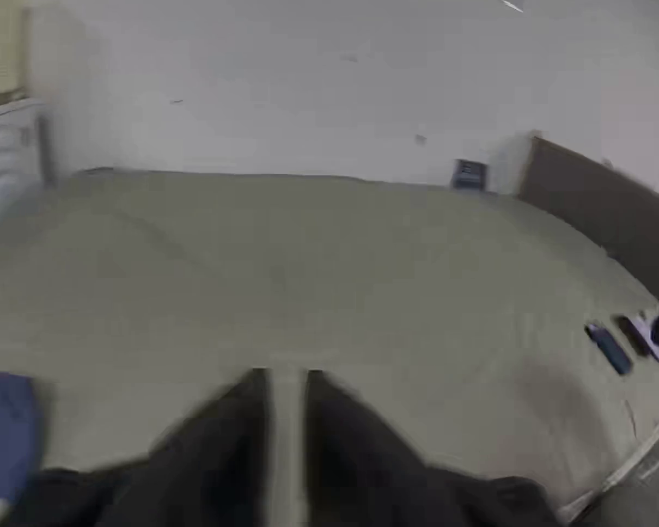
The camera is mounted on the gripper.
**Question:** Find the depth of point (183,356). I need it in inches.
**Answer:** It's roughly 14.2 in from the lens.

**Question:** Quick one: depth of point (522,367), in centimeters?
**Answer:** I'd say 42.7 cm.

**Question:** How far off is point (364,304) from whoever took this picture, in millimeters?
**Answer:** Close to 514 mm.

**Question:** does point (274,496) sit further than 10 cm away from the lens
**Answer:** yes

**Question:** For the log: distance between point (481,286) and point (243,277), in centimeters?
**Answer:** 48.1 cm

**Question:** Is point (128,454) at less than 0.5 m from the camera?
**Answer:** yes

